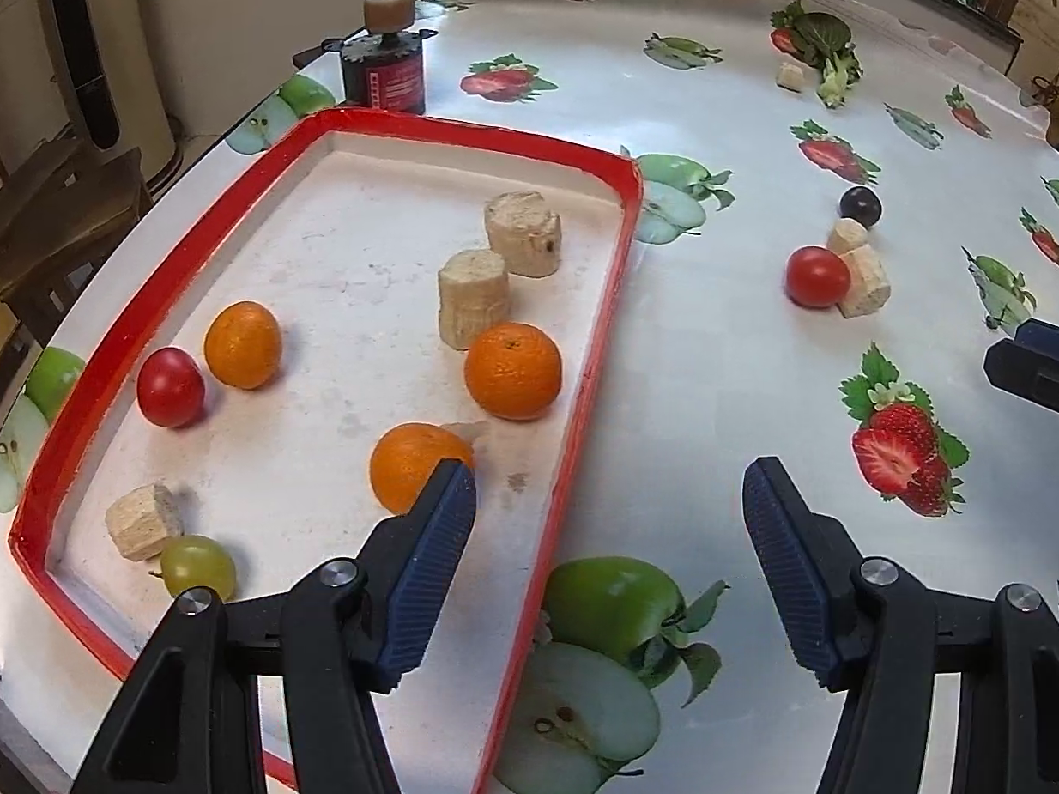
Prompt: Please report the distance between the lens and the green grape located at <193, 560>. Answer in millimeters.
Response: 119 mm

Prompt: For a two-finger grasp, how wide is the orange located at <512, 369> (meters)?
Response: 0.034 m

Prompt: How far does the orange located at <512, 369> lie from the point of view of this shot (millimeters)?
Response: 181 mm

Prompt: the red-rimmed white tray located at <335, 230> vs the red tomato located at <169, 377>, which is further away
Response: the red-rimmed white tray

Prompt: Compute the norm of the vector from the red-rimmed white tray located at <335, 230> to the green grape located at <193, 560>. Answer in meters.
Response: 0.180 m

